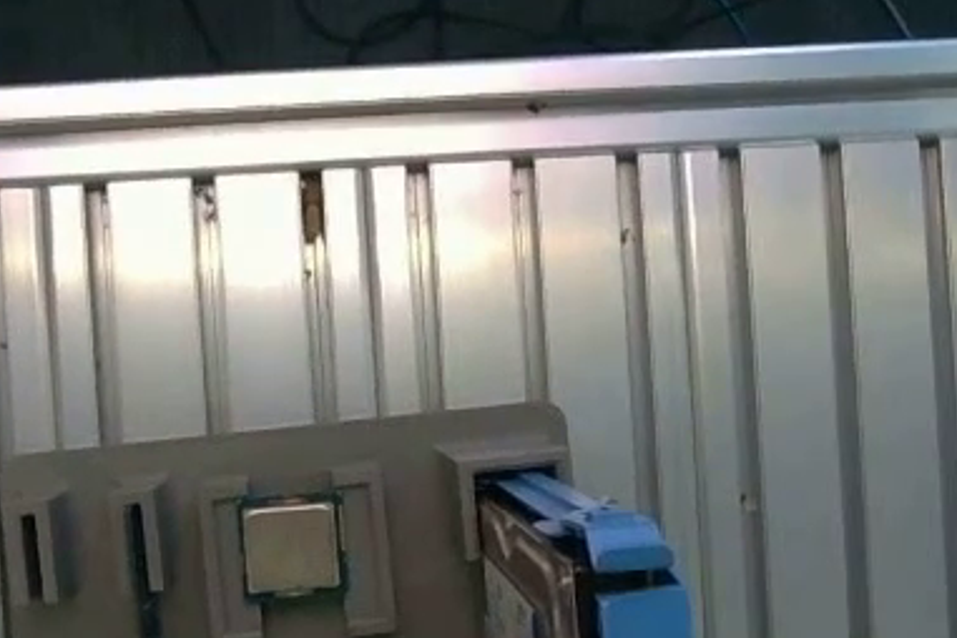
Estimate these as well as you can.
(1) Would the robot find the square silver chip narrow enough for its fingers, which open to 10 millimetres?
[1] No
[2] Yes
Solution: 1
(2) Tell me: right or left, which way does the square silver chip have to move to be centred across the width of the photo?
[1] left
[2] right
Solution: 2
